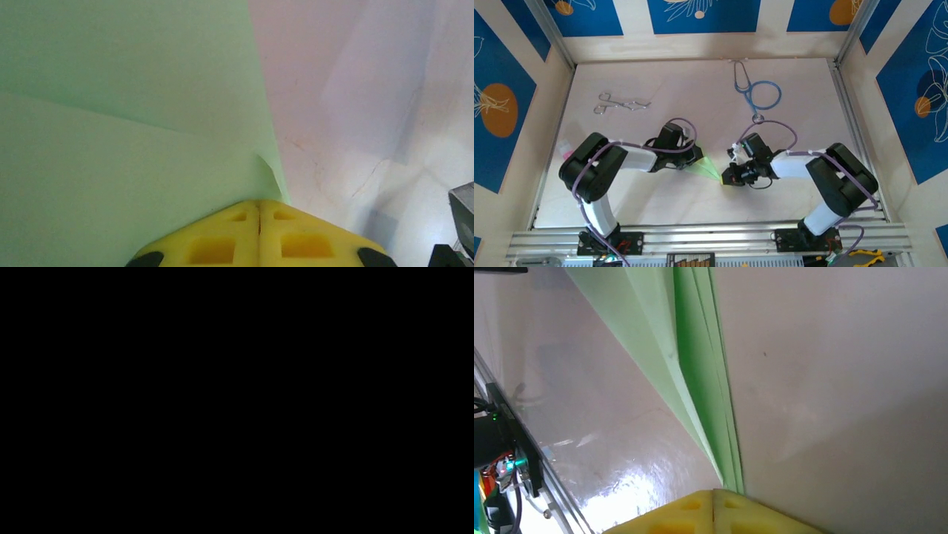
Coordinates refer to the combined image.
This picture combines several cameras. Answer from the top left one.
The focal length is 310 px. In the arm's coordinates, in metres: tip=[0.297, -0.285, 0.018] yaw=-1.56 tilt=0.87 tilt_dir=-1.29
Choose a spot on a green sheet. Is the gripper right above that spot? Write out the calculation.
Green sheet: pixel (118, 68)
Where the gripper would land: (252, 212)
Offset right in the picture ≈ -0.035 m
Offset up in the picture ≈ 0.048 m
Picture right, in the arm's axes = (cos(yaw), sin(yaw)) = (cos(-1.56), sin(-1.56)) = (0.011, -1.000)
Picture up, in the arm's axes = (-sin(yaw), cos(yaw)) = (1.000, 0.011)
Move = offset right · picture right + offset up · picture up = -0.035 · (0.011, -1.000) + 0.048 · (1.000, 0.011) = (0.048, 0.036) m
Target = tip + move = (0.297, -0.285) + (0.048, 0.036) = (0.345, -0.249) m
Length of the move = √(0.048² + 0.036²) = 0.060 m
Lined up (within 0.02 m)? 0.060 ≥ 0.02, so no
